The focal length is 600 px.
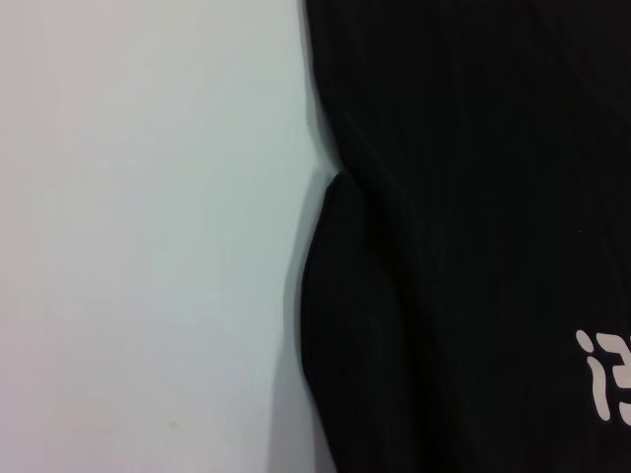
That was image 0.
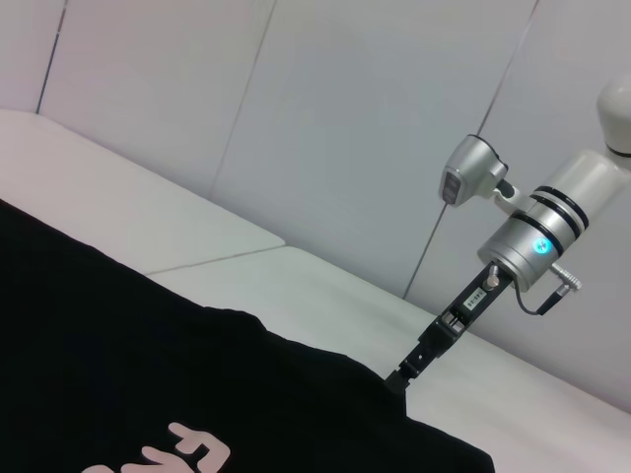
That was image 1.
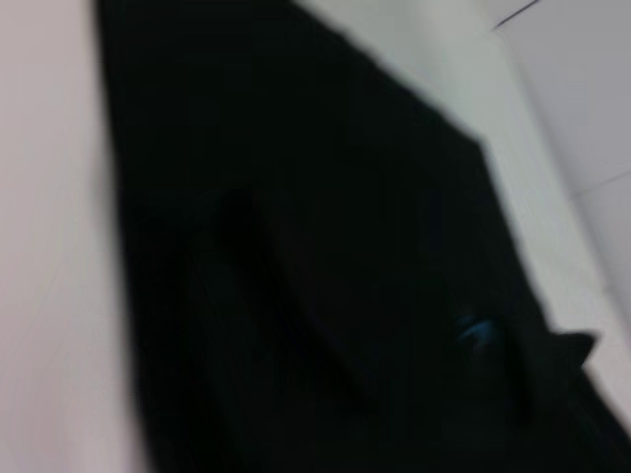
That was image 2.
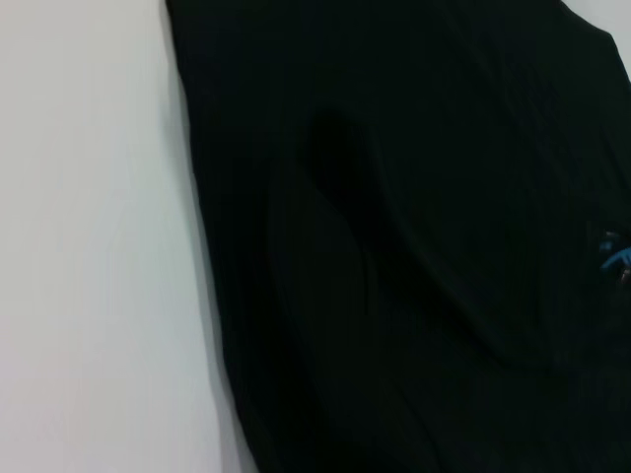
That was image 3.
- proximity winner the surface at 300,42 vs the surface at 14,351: surface at 14,351
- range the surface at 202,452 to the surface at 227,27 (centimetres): 17.7
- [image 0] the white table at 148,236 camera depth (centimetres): 19.7
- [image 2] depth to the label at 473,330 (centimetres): 46.2
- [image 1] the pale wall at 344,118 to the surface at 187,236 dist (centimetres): 30.0
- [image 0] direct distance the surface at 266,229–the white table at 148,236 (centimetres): 4.9
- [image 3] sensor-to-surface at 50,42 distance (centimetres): 20.6
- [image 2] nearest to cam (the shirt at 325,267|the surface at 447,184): shirt at 325,267
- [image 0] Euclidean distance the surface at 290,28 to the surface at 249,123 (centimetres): 6.8
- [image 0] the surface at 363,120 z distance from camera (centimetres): 28.4
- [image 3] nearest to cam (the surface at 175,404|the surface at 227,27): surface at 175,404
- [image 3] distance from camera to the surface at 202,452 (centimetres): 17.8
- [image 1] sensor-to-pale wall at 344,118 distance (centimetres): 90.0
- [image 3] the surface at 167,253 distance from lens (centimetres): 19.9
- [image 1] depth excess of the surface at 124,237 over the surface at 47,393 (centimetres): 30.9
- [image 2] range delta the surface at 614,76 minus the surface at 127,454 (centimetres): 76.6
